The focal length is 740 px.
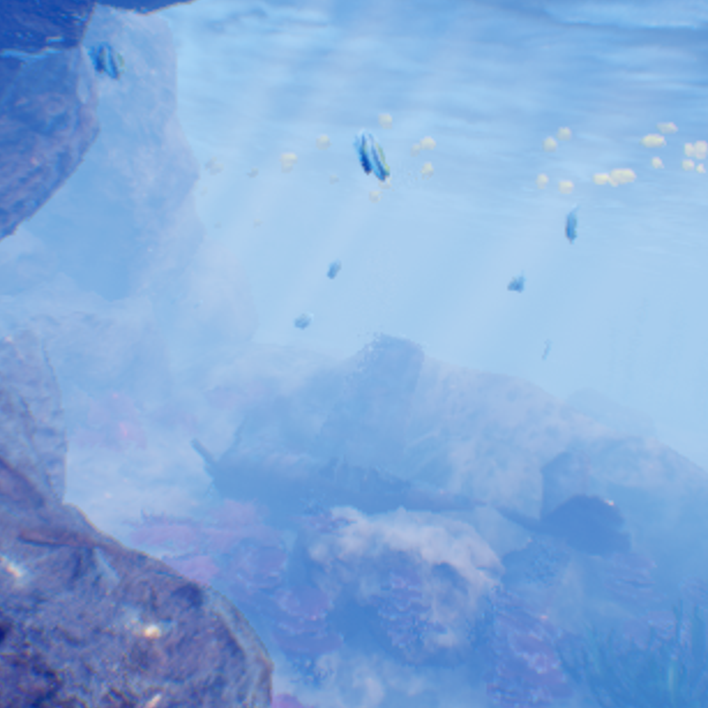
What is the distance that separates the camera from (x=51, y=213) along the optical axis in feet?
80.7

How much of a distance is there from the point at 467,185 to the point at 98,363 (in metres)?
28.6

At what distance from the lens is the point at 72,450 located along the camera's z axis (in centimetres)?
2129

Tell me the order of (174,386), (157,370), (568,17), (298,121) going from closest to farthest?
(568,17), (157,370), (174,386), (298,121)

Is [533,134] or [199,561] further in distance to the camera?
[533,134]

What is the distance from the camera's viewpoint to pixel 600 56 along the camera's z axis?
62.0 feet

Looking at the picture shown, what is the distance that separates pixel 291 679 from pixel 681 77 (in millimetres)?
17694

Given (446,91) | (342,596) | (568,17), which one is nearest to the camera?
(342,596)

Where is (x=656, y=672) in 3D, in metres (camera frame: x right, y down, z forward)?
(5.08, 5.24, 12.37)

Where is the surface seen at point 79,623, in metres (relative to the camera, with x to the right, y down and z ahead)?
(-2.03, 1.99, 5.93)

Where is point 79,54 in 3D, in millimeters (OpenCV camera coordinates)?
(-4188, -4673, 11437)

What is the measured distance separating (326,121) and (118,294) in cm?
1319

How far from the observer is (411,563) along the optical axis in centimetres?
1506

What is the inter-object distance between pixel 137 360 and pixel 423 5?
48.8ft

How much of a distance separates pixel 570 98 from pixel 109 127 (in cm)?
1472

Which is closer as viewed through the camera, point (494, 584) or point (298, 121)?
point (494, 584)

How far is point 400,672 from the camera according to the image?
1431cm

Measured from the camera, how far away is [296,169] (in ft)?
173

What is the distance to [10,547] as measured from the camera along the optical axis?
629 cm

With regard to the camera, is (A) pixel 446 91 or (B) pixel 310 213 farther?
(B) pixel 310 213

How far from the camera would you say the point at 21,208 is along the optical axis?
11881mm

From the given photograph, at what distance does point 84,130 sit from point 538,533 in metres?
12.3

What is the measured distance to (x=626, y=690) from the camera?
1310cm
